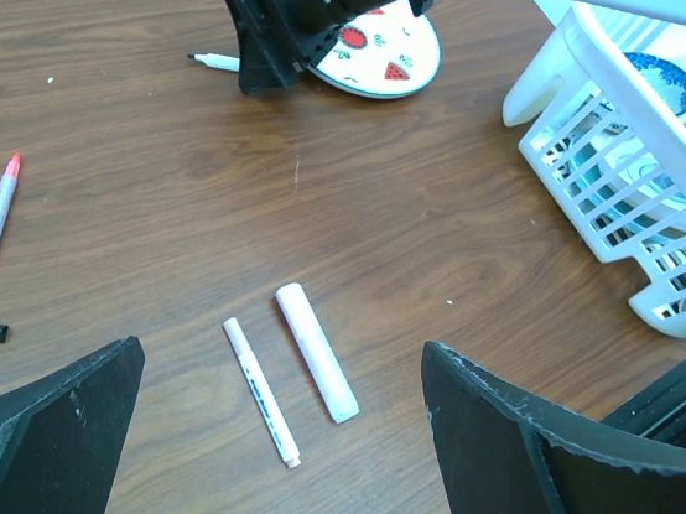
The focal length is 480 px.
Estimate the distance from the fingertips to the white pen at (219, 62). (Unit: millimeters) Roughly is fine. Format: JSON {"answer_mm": 433}
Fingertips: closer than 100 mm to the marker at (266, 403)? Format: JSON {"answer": false}
